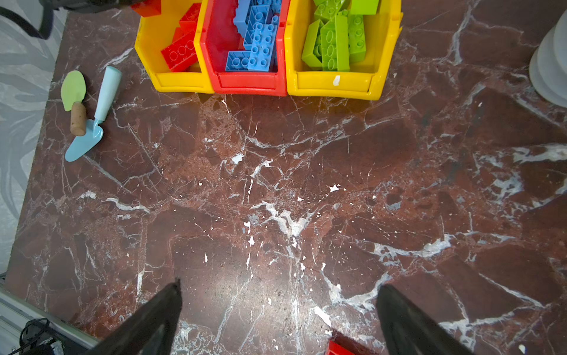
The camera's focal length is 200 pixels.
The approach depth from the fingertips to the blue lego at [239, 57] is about 30.5 centimetres.
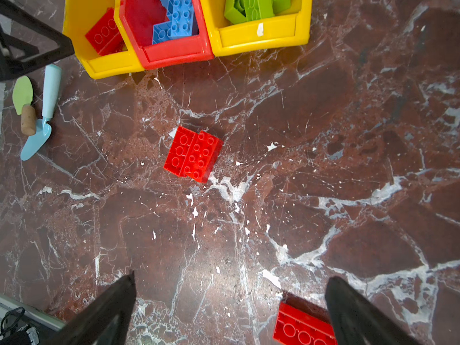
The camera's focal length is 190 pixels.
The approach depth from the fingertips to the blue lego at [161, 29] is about 31.1 centimetres.
